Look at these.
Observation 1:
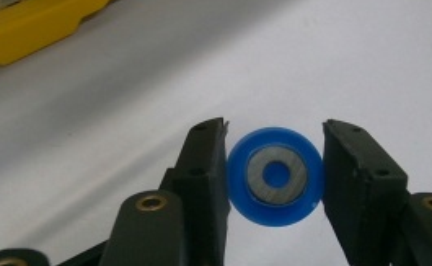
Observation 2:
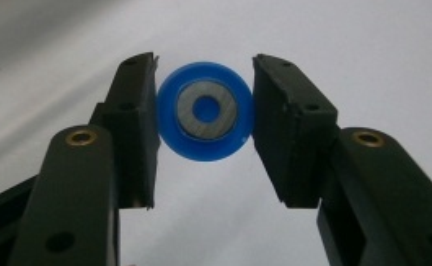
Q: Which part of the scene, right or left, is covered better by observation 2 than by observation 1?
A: right
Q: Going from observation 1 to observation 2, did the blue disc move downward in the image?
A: no
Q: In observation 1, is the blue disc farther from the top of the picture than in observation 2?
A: yes
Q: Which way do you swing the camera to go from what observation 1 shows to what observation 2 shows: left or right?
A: right
